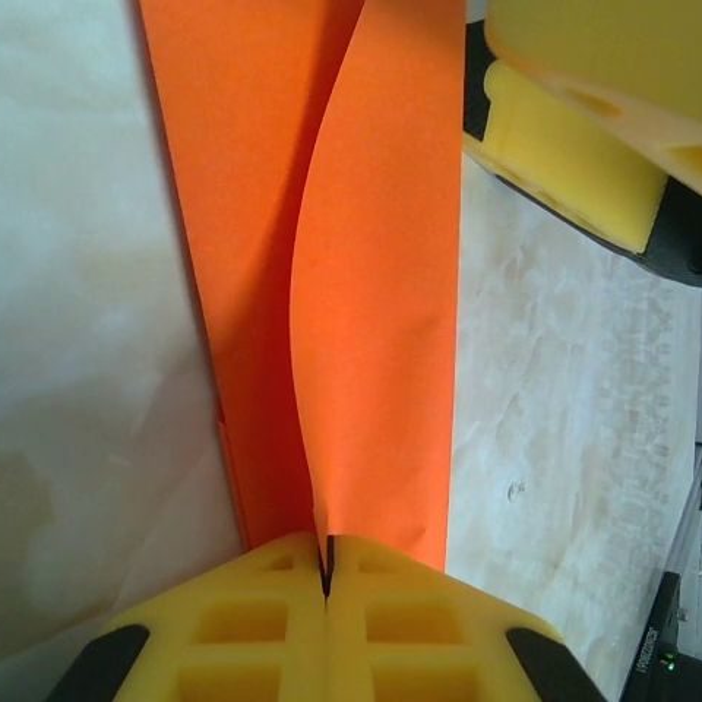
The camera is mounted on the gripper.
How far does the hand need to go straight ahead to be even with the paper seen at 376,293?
2.5 cm

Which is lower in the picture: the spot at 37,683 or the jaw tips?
the spot at 37,683

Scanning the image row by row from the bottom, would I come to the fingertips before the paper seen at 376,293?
yes

